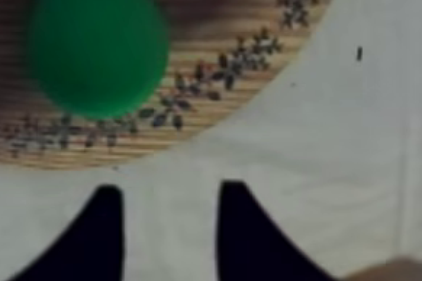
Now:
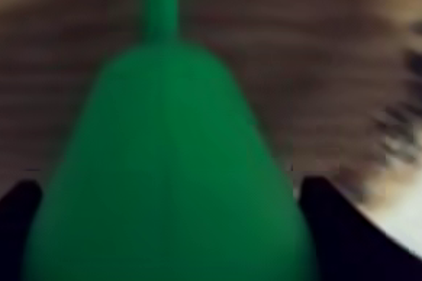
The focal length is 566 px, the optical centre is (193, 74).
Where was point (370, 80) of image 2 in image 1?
out of view
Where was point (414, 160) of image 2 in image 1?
[302, 22]
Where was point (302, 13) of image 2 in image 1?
out of view
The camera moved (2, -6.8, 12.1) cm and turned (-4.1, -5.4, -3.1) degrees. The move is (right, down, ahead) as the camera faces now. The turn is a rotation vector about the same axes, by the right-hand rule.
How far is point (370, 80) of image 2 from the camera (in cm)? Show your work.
In image 1: out of view, so can't triangulate
Estimated depth ~ 14.6 cm
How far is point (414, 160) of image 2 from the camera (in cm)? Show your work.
In image 1: (302, 22)
Lens distortion: too large to triangulate
Estimated depth ~ 15.4 cm
